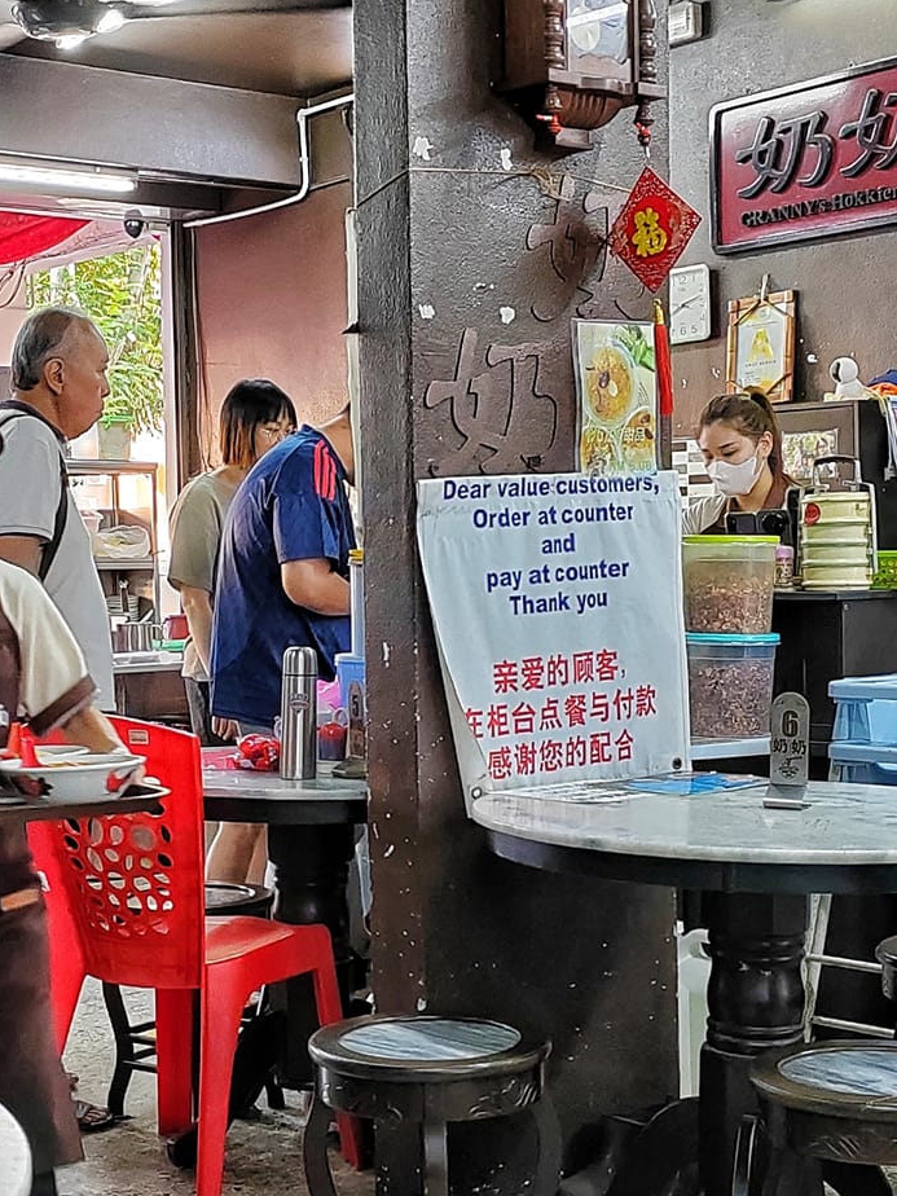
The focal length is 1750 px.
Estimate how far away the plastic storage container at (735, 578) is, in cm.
357.6
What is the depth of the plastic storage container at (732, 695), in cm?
361.5
